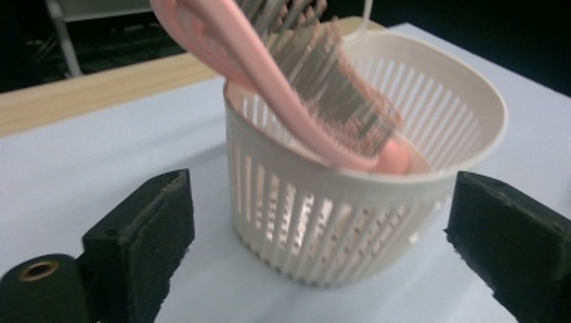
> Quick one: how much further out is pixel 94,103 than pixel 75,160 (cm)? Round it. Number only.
8
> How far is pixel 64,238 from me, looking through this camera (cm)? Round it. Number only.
19
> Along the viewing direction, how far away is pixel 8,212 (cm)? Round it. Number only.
20
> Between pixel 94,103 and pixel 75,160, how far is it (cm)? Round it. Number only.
10
